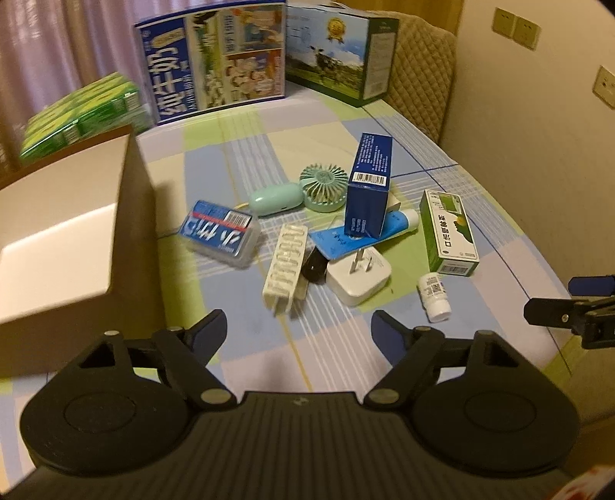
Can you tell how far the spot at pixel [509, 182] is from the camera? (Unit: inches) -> I'd say 30 inches.
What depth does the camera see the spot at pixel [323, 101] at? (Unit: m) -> Estimated at 0.57 meters.
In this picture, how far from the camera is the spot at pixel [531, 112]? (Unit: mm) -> I'd estimate 588 millimeters.
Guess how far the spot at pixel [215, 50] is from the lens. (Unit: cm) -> 43 centimeters from the camera.
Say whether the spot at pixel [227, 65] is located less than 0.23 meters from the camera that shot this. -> Nope.
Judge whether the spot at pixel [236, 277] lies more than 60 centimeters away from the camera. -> Nope.
